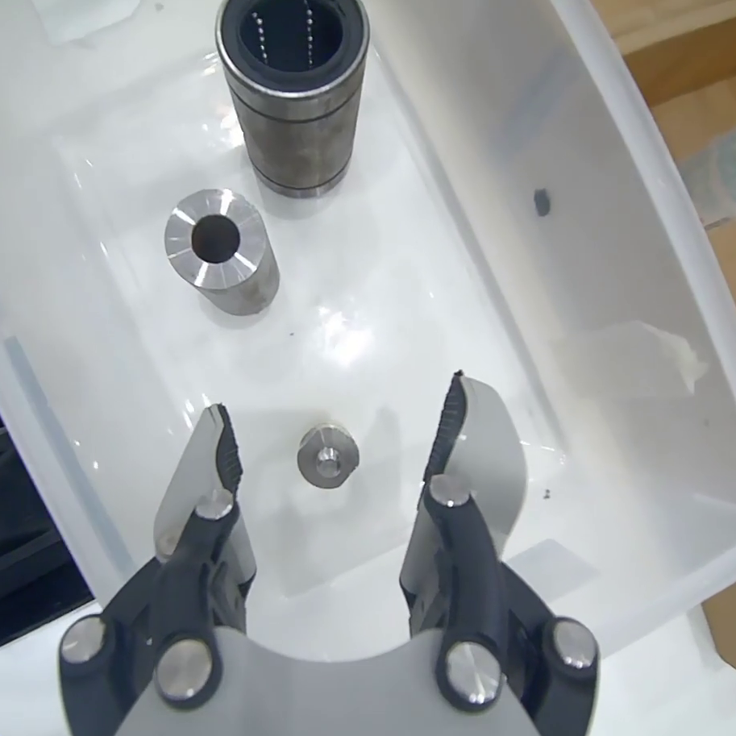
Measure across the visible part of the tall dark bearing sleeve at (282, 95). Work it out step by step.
True size: about 4.6 cm
Edge pixels: (231, 95), (360, 95)
Apparent size = 360 - 231 = 129 px
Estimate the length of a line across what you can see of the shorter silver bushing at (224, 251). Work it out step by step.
True size: about 3.6 cm
Edge pixels: (196, 287), (258, 212)
Apparent size = sqrt((258 - 196)^2 + (287 - 212)^2) = 97 px
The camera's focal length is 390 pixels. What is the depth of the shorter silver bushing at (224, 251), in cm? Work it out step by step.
Distance from the camera = focal length * true size / apparent size = 390 * 3.6 / 97 = 14.5 cm
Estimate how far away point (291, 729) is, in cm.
5.1
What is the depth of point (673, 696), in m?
0.22
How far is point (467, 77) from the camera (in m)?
0.15
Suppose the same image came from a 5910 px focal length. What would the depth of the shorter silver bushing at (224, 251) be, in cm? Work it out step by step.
Distance from the camera = focal length * true size / apparent size = 5910 * 3.6 / 97 = 219.3 cm
